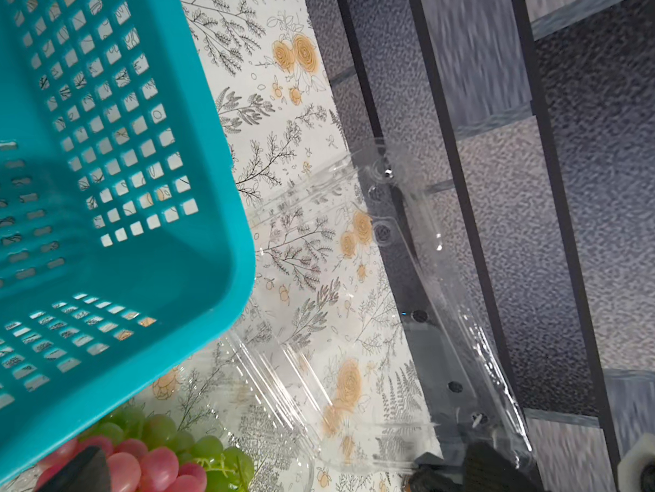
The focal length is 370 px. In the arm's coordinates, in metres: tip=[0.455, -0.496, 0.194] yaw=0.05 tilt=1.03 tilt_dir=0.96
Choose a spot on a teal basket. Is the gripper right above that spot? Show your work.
Teal basket: pixel (2, 232)
Where the gripper would land: (73, 408)
Error right in the picture ≈ -0.047 m
Error up in the picture ≈ 0.083 m
Picture right, in the arm's axes = (cos(yaw), sin(yaw)) = (cos(0.05), sin(0.05)) = (0.999, 0.050)
Picture up, in the arm's axes = (-sin(yaw), cos(yaw)) = (-0.050, 0.999)
Move = error right * picture right + error up * picture up = -0.047 * (0.999, 0.050) + 0.083 * (-0.050, 0.999) = (-0.051, 0.081) m
New position = tip + move = (0.455, -0.496) + (-0.051, 0.081) = (0.404, -0.415) m
Length of the move = sqrt((-0.051)^2 + 0.081^2) = 0.096 m
Lined up (within 0.02 m)? 0.096 >= 0.02, so no
